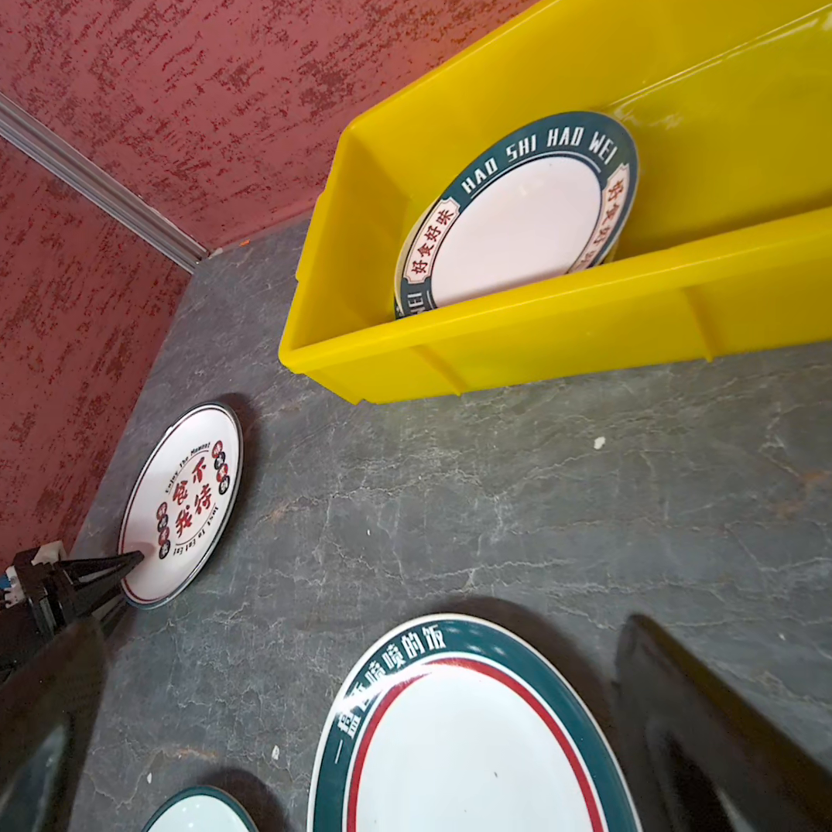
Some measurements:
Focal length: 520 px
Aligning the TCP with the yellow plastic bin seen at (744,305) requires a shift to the right.
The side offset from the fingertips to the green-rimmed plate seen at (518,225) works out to 11.5 cm right.
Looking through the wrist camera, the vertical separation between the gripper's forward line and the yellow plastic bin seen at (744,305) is 0.4 cm up.
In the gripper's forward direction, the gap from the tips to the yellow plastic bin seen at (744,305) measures 15.8 cm.
